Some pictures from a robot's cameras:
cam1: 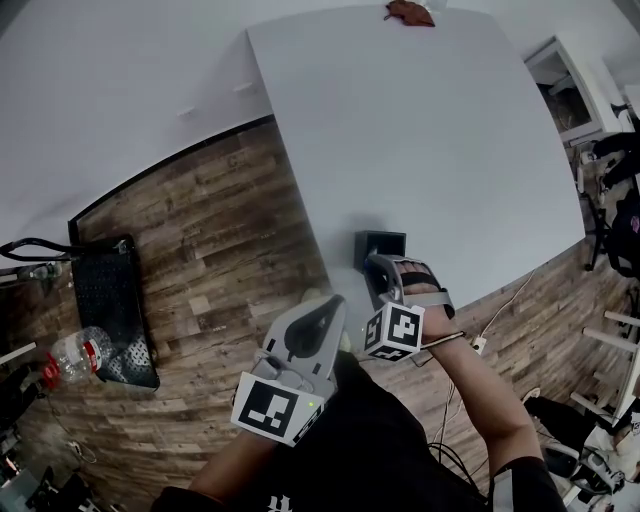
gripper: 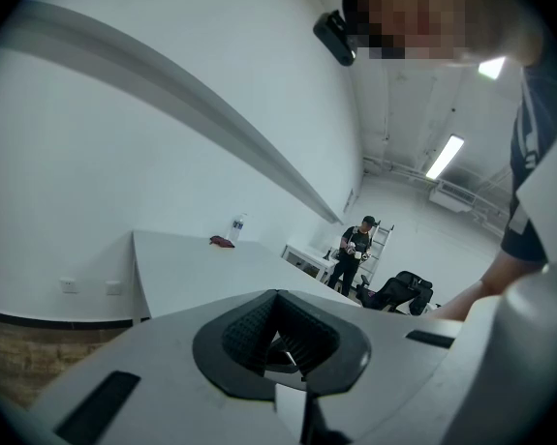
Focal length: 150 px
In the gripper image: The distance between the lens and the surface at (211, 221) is 790 millimeters.
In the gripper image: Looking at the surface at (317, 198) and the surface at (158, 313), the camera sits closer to the surface at (158, 313).
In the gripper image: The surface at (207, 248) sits 700 millimeters from the camera.
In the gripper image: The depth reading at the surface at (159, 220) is 553 millimeters.
